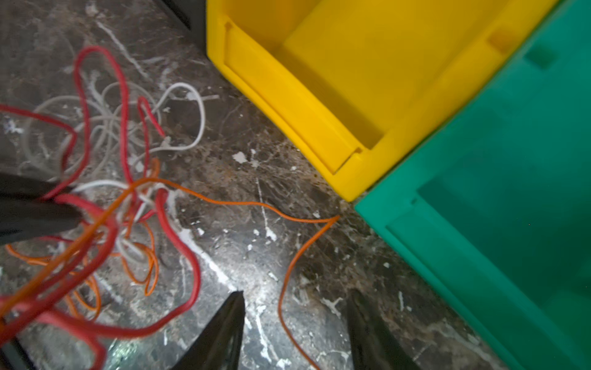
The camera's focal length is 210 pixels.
Input: Taking the yellow plastic bin near <358, 73> as the reference point, is the green plastic bin near <481, 208> to the right or to the left in the picture?
Output: right
Input: As seen in the frame, should the yellow plastic bin near <358, 73> be carried up or down to reach the green plastic bin near <481, 208>?
Output: down
